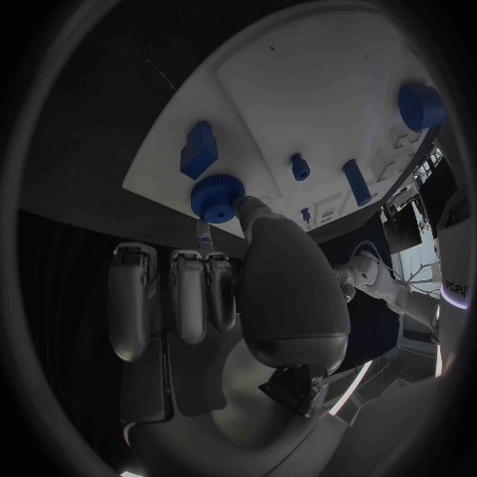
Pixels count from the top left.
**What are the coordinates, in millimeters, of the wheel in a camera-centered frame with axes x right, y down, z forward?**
(-16, -32, 122)

